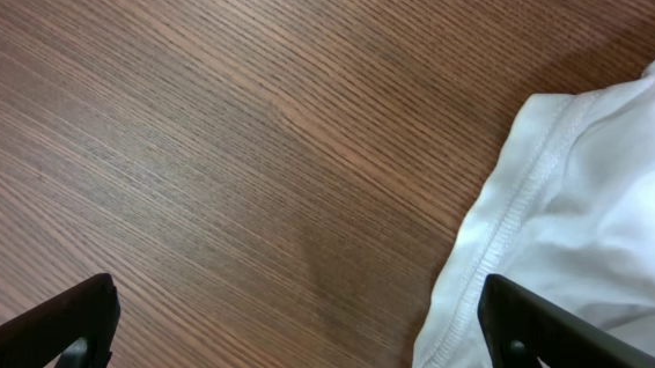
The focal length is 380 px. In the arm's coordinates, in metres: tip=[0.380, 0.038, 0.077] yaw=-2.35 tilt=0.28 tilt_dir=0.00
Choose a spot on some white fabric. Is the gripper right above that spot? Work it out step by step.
White fabric: at (567, 227)
Where the gripper would land: (337, 186)
Gap right in the image ≈ 0.098 m
Gap up in the image ≈ -0.010 m
Image right, in the arm's axes = (cos(yaw), sin(yaw)) = (cos(-2.35), sin(-2.35)) = (-0.703, -0.711)
Image up, in the arm's axes = (-sin(yaw), cos(yaw)) = (0.711, -0.703)
Move = gap right × image right + gap up × image up = 0.098 × (-0.703, -0.711) + (-0.010) × (0.711, -0.703) = (-0.076, -0.063) m
Target = tip + move = (0.380, 0.038) + (-0.076, -0.063) = (0.304, -0.025) m
Distance to move = √((-0.076)² + (-0.063)²) = 0.099 m
Lined up (within 0.02 m)? 0.099 ≥ 0.02, so no
